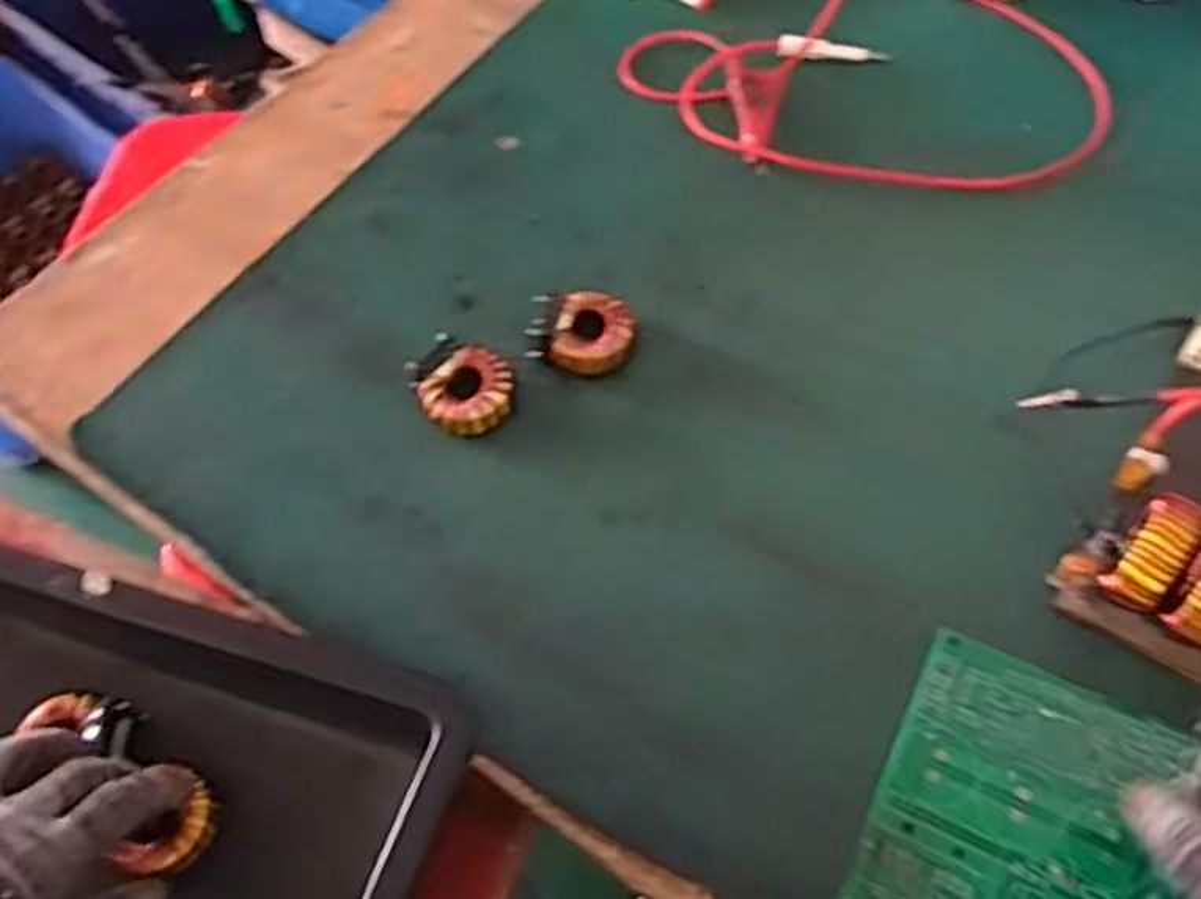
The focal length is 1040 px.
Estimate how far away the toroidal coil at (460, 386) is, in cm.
56.5
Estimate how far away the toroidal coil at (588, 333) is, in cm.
58.0
